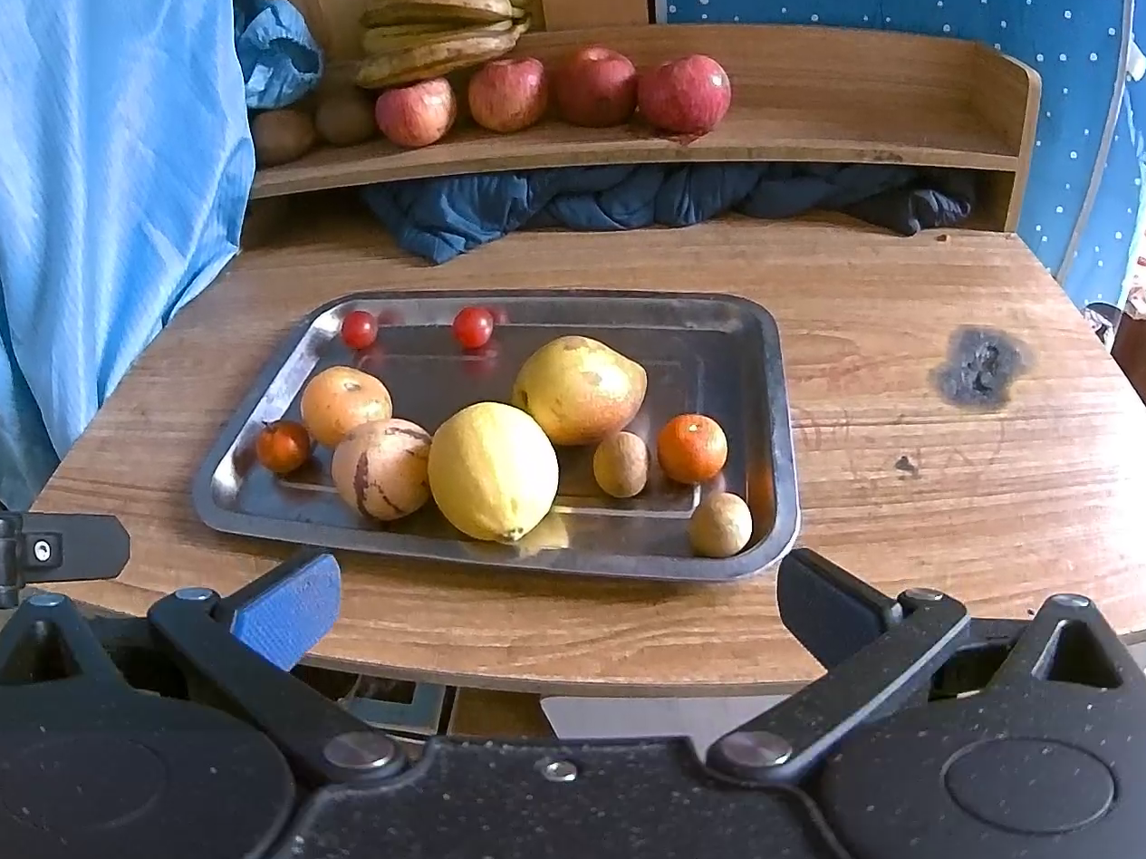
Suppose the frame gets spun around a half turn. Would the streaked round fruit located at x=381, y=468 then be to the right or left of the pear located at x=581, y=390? right
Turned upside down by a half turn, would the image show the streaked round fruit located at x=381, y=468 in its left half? no
